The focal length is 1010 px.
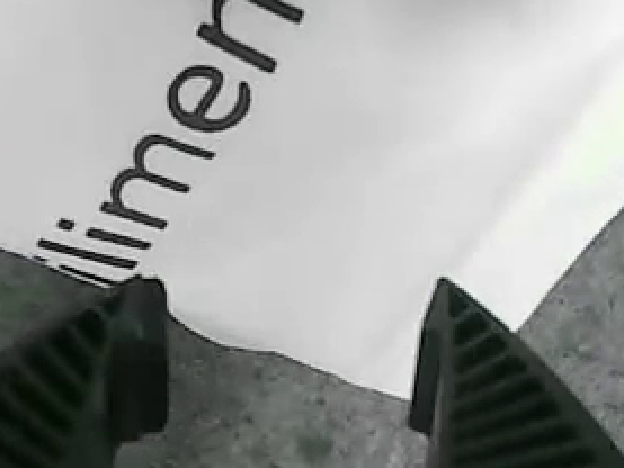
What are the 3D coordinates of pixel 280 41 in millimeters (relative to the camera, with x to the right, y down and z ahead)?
(-5, -30, 155)

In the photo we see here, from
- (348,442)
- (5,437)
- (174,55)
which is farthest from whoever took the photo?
(348,442)

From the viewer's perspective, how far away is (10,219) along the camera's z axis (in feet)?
0.557

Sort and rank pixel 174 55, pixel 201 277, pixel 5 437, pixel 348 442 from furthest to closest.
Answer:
1. pixel 348 442
2. pixel 201 277
3. pixel 174 55
4. pixel 5 437

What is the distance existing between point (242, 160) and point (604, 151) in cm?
5.8

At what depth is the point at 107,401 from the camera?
115mm

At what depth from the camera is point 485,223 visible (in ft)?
0.568

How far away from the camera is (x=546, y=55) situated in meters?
0.159

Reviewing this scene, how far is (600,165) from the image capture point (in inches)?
6.55

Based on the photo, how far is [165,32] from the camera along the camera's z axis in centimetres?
15.3

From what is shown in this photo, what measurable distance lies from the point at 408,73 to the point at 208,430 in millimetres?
126

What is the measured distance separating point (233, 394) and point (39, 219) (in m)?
0.094

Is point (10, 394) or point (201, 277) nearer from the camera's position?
point (10, 394)

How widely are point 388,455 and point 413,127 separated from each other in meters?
0.120

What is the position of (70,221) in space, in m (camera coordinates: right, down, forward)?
(-0.041, -0.002, 0.172)

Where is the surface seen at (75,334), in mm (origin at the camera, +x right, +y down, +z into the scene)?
(-27, 11, 116)

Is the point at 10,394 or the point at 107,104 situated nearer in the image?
the point at 10,394

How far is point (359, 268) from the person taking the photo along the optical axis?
18.1 cm

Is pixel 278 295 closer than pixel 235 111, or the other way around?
pixel 235 111

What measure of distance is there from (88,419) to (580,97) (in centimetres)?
9.5

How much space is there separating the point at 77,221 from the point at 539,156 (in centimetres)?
7.8

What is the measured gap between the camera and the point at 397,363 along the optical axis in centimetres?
19.4

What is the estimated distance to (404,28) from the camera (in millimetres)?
156
